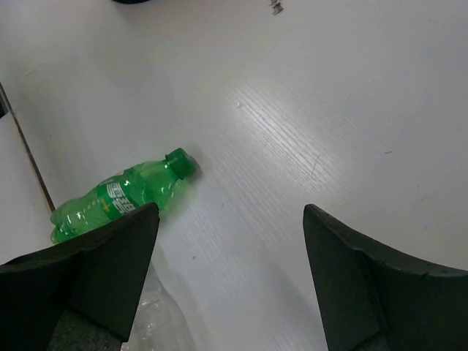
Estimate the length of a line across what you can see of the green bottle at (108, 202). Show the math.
Physical span ≈ 15.5 cm
Edges: (54, 224), (195, 169)
Span in pixels = √((195 - 54)² + (224 - 169)²) = 151 px
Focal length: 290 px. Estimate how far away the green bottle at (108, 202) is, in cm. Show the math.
Distance from the camera = focal length · physical span / span in pixels = 290 · 15.5 / 151 = 29.8 cm
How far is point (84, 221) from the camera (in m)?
0.284
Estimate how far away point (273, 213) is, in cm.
27.3
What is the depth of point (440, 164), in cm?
22.8
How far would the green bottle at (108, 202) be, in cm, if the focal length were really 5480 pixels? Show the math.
Distance from the camera = focal length · physical span / span in pixels = 5480 · 15.5 / 151 = 562.5 cm
